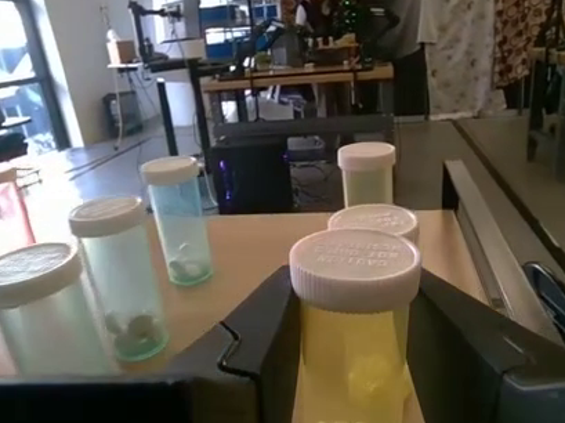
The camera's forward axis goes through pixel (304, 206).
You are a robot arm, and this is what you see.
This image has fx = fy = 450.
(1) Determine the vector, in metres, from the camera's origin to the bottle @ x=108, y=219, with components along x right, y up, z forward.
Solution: (-0.070, -0.005, 0.154)
